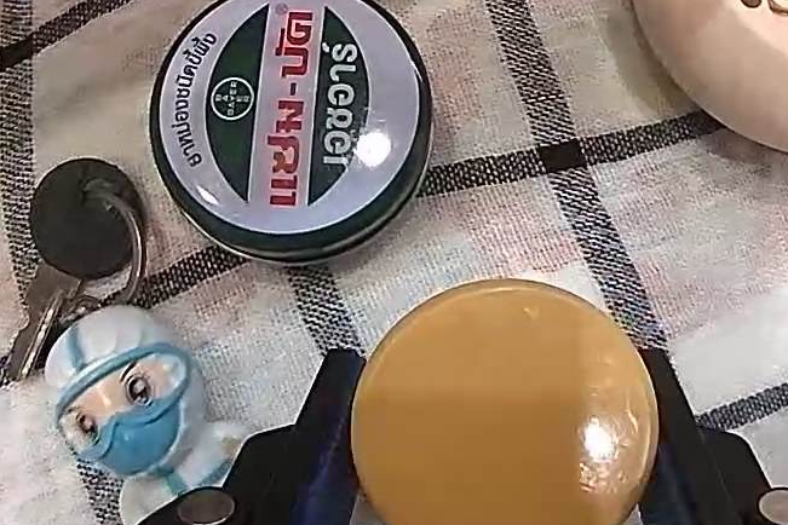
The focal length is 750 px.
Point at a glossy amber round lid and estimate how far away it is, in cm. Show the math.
Location: (505, 410)
Opposite edges: (352, 428), (656, 428)
Apparent size = 656 - 352 = 304 px
True size ≈ 3.9 cm
Depth = focal length * true size / apparent size = 750 * 3.9 / 304 = 9.6 cm
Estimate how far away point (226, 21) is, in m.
0.118
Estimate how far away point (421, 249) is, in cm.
13.4
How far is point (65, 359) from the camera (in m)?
0.099
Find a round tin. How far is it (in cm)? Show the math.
Location: (291, 121)
Opposite edges: (165, 184), (420, 57)
Apparent size = sqrt((420 - 165)^2 + (184 - 57)^2) = 285 px
True size ≈ 4.7 cm
Depth = focal length * true size / apparent size = 750 * 4.7 / 285 = 12.4 cm
